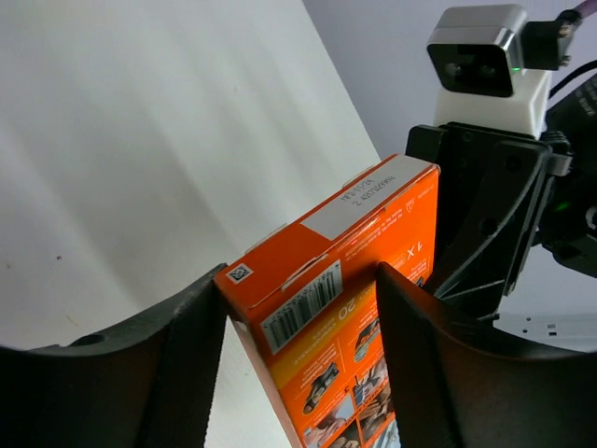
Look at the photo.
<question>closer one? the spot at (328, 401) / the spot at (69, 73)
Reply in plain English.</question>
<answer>The spot at (328, 401) is the nearer one.</answer>
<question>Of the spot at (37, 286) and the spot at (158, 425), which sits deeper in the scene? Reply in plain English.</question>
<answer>The spot at (37, 286) is deeper.</answer>
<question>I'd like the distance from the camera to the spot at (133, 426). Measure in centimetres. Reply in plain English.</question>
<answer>Maybe 6.8 cm.</answer>
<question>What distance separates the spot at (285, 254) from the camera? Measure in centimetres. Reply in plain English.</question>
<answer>The spot at (285, 254) sits about 12.5 cm away.</answer>
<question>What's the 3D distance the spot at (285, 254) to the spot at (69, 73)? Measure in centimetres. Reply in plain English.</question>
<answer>Best guess: 29.4 cm.</answer>
